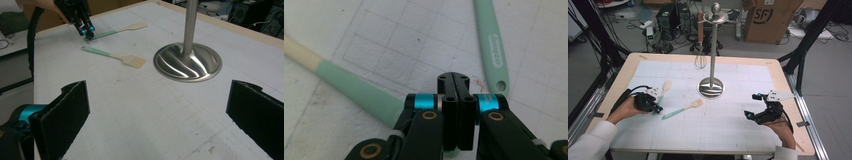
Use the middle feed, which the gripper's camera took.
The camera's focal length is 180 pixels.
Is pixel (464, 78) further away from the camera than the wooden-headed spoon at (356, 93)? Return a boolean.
False
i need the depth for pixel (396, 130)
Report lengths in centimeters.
~6.7 centimeters.
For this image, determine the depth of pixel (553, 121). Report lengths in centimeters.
~11.9 centimeters.
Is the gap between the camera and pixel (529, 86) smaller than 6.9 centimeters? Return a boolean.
False
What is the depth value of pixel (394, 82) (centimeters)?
~12.2 centimeters.
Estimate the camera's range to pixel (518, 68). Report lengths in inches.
~4.9 inches.
